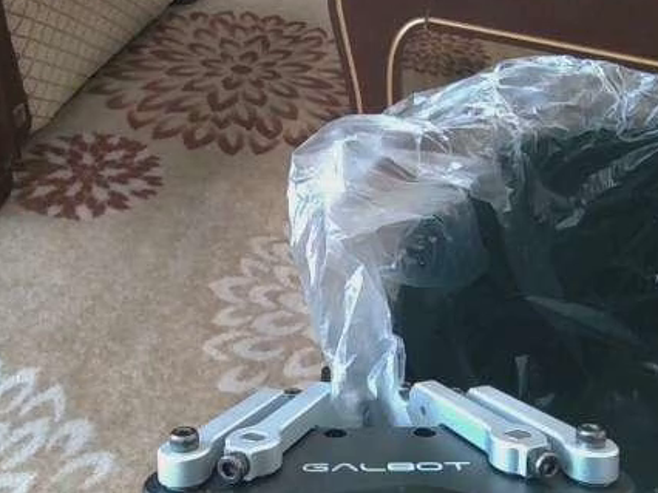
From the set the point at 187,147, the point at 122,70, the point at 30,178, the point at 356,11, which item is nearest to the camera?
the point at 356,11

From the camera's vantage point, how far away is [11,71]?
2.626 ft

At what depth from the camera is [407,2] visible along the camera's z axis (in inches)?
27.52

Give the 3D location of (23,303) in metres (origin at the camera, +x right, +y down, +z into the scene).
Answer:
(-0.363, 0.068, 0.728)

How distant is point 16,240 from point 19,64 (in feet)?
0.783

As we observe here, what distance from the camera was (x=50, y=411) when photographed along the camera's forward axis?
0.631m

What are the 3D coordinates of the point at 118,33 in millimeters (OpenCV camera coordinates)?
(-381, -386, 1096)

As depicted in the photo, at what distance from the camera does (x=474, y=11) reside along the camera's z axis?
0.691m

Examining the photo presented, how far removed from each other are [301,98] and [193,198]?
36.6cm

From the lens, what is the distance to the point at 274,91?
3.849 feet

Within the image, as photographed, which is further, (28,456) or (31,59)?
(31,59)

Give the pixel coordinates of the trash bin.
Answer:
[641, 305]

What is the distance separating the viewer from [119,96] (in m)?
1.092

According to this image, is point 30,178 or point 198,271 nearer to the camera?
point 198,271

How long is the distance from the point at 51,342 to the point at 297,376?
28.1cm

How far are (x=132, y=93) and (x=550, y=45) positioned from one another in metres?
0.740

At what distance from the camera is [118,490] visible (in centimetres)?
58.0

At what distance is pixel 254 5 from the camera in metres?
1.469
